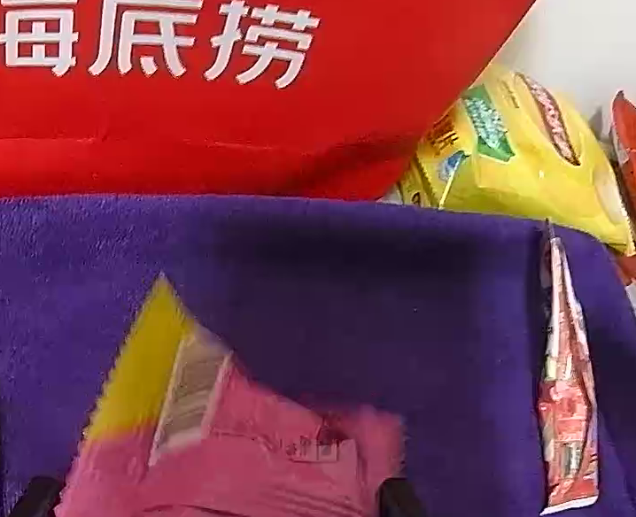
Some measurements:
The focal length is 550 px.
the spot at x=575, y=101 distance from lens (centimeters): 41.0
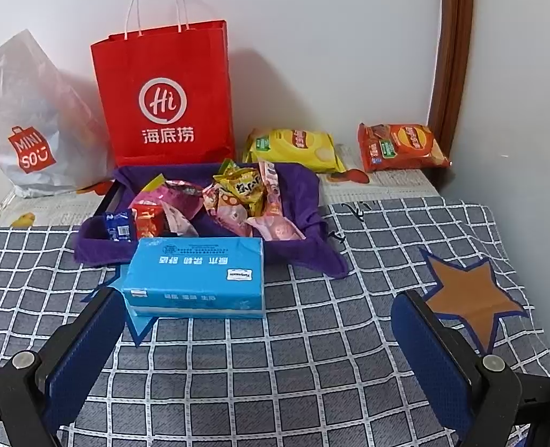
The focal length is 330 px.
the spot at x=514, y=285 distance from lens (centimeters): 39.3
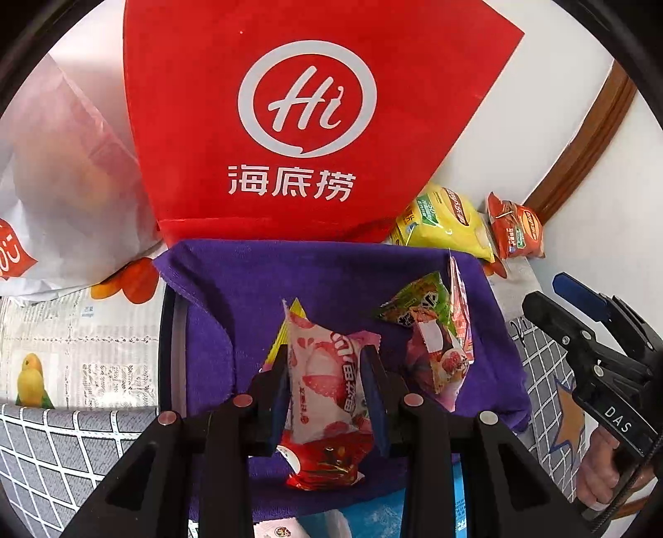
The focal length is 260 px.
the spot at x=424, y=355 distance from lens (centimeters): 17.5
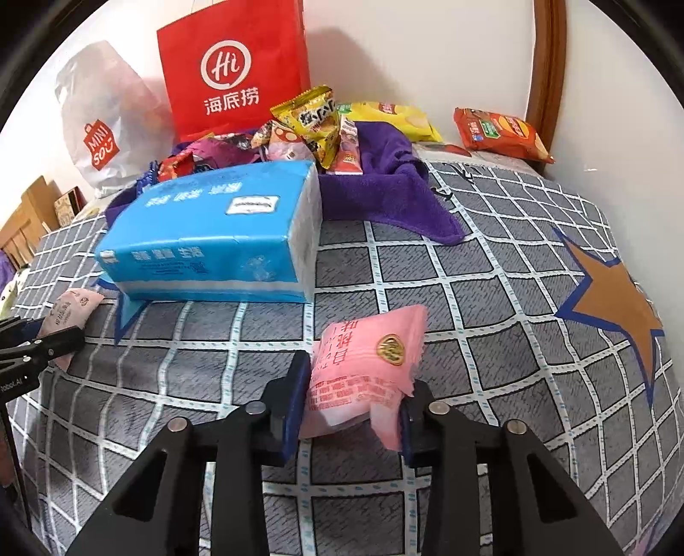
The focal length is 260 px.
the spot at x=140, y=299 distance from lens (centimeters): 15.7
